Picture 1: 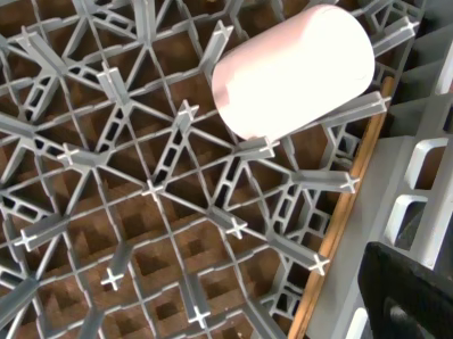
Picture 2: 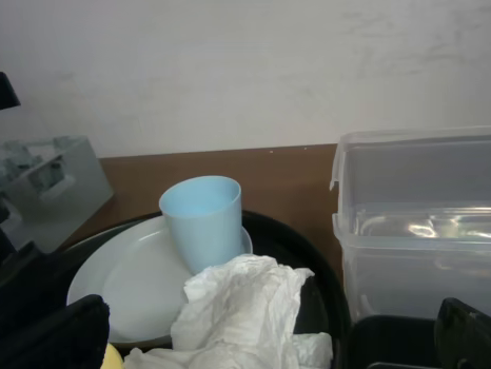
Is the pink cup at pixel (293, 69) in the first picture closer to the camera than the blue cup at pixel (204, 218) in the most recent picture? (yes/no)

yes

